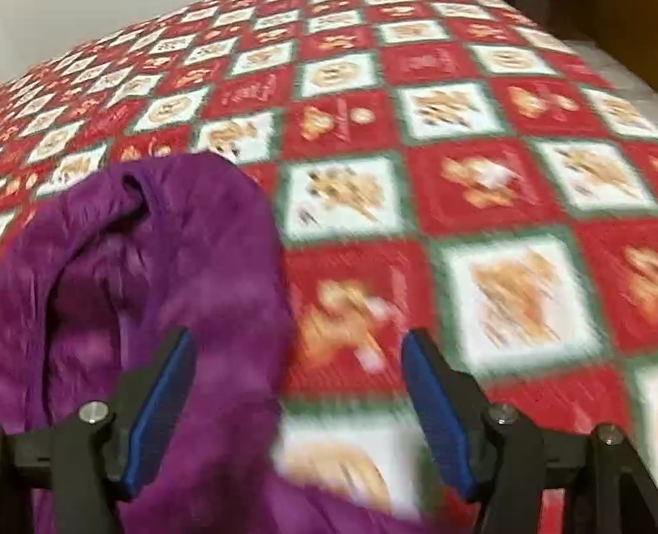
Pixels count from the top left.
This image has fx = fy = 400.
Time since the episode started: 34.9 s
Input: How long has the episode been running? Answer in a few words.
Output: 34.9 seconds
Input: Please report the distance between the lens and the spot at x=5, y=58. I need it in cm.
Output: Estimated at 120.5cm.
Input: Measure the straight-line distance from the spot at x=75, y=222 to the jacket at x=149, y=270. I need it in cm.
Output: The distance is about 7.7cm.
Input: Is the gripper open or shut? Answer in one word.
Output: Open
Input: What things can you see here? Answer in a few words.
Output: Purple garment, patterned cloth, gripper fingers
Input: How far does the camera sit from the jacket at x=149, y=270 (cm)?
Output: It's 20.7cm away.
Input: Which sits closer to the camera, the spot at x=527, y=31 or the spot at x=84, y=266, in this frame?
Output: It looks like the spot at x=84, y=266 is nearer.
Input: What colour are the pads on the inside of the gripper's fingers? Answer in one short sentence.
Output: The pads are blue.
